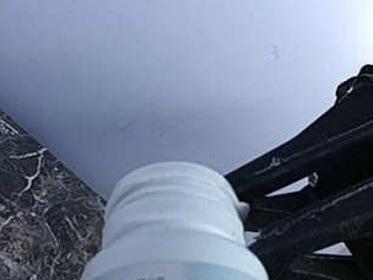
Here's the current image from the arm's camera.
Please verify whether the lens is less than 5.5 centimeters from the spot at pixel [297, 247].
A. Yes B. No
B. No

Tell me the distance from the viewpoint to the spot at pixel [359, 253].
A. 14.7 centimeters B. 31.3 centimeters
A. 14.7 centimeters

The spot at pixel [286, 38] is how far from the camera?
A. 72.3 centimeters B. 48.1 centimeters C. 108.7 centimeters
A. 72.3 centimeters

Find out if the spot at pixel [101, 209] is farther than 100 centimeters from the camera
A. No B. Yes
A. No

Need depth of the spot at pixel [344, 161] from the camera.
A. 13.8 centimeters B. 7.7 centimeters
A. 13.8 centimeters

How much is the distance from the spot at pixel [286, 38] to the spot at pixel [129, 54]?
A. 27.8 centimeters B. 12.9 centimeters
A. 27.8 centimeters

